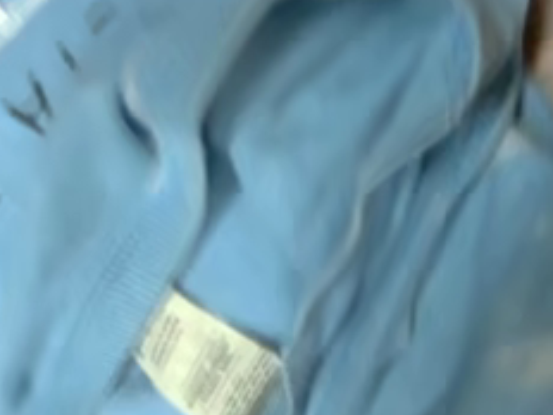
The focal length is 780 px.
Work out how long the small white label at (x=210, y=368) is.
3.3 centimeters.
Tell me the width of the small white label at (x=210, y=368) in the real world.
2.3 centimeters.
